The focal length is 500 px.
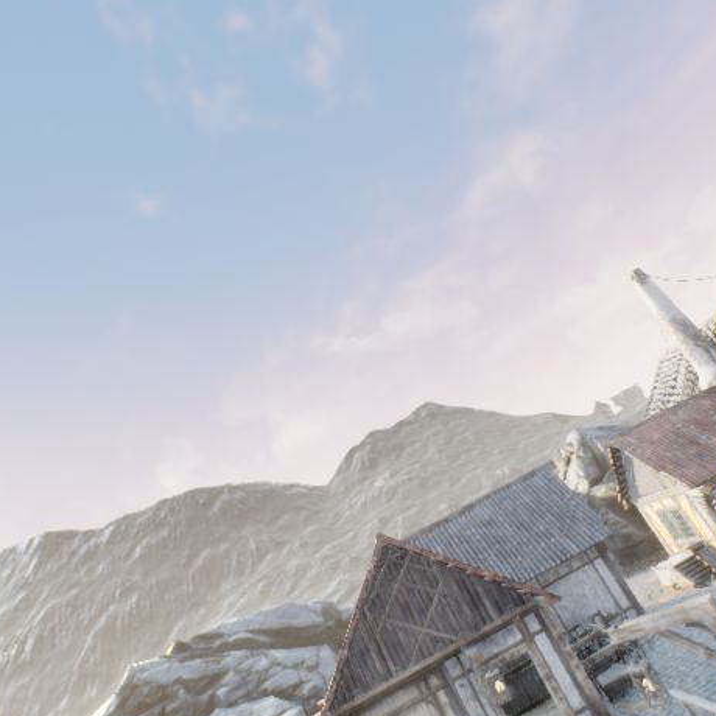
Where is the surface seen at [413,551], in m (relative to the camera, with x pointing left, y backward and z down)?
(-1.33, -11.60, 4.68)

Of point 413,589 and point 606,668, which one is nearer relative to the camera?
point 413,589

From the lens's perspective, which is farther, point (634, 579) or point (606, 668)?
point (634, 579)

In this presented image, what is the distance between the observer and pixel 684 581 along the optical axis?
1780cm

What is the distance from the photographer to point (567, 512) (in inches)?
697

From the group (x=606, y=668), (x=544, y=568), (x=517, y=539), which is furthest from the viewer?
(x=517, y=539)

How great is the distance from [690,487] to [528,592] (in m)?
10.2

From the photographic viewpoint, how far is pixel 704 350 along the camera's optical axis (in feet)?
72.7

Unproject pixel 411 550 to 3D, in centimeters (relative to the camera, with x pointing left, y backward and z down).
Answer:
(-129, -1157, 463)

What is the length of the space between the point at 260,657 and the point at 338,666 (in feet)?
62.6

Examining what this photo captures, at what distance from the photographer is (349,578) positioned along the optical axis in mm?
65653

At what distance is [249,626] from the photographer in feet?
96.7

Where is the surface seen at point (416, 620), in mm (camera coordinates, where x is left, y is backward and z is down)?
(-1405, -11532, 6322)

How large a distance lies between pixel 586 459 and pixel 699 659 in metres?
16.8

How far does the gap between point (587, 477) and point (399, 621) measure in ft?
64.9

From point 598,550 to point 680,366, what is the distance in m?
14.8

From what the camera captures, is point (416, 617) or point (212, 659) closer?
point (416, 617)

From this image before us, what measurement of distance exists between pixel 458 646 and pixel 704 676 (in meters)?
5.67

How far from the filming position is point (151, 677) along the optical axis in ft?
83.0

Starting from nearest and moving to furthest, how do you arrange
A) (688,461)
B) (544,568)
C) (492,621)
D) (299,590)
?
(492,621), (544,568), (688,461), (299,590)

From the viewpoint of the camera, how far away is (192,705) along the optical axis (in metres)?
24.0

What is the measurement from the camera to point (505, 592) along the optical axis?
11699mm

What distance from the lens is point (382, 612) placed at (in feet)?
38.2
